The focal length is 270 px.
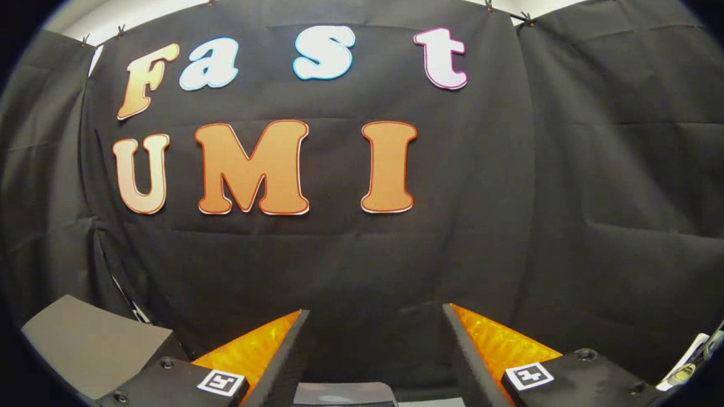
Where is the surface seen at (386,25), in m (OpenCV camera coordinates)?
(0.077, -0.746, 0.763)

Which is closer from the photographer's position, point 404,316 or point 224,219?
point 224,219

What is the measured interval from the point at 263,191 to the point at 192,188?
0.26 metres

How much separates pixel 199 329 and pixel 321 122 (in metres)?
1.08

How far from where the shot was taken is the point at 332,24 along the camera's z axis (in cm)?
73.8

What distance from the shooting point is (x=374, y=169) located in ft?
2.72

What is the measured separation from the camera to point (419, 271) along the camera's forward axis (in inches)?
35.53

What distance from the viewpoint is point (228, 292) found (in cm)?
83.5

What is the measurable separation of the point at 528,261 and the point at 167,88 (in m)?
1.59

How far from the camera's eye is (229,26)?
677 mm

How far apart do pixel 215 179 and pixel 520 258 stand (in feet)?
3.81

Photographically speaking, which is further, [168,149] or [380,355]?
[380,355]

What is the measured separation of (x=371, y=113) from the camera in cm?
80.6

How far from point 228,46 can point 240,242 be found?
792 millimetres

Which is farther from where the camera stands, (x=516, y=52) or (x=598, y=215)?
(x=516, y=52)

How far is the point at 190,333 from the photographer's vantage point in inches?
34.24

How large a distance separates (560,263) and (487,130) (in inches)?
25.94

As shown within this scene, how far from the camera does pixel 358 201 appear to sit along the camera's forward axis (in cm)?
83.9

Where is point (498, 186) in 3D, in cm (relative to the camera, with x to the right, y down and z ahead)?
(49.7, -7.0, 89.0)

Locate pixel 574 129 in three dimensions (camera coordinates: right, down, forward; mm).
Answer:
(815, -323, 746)

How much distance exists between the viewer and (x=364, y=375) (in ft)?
3.13
